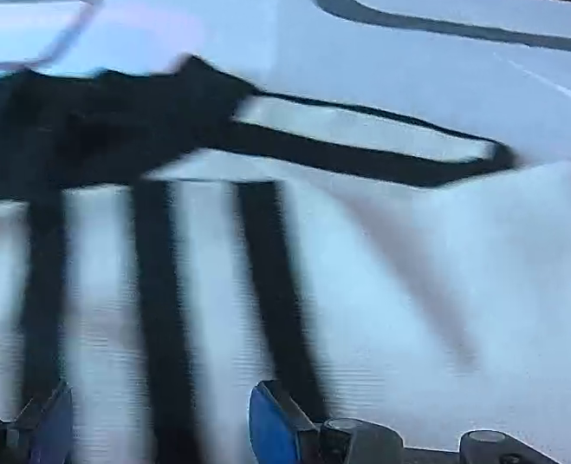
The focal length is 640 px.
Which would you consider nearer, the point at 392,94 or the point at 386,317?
the point at 386,317

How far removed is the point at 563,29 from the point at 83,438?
0.409m

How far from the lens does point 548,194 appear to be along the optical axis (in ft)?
0.794

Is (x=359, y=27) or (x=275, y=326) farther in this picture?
(x=359, y=27)

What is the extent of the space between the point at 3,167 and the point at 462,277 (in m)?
0.188

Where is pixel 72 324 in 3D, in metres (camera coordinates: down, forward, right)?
(0.029, 0.191, -0.065)

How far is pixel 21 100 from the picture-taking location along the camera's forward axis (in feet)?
0.969

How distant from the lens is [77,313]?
0.639ft

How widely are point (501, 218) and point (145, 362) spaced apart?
140 mm

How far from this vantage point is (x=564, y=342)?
19.7 cm

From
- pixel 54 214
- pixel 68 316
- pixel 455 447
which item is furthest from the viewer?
pixel 54 214

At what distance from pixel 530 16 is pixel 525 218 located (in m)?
0.259

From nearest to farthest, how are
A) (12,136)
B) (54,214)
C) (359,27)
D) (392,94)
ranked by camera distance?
(54,214)
(12,136)
(392,94)
(359,27)

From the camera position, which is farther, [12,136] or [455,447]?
[12,136]

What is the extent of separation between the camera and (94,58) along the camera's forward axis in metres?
0.343

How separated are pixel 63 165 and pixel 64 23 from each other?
6.85 inches

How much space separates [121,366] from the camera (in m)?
0.182

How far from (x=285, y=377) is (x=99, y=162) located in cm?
12.9

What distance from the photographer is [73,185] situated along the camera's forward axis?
24.8 centimetres

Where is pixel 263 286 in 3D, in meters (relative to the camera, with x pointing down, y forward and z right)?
(0.018, 0.209, -0.007)

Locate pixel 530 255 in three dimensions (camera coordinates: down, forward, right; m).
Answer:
(0.008, 0.223, 0.090)

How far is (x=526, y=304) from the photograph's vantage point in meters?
0.208

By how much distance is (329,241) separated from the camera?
0.222 metres
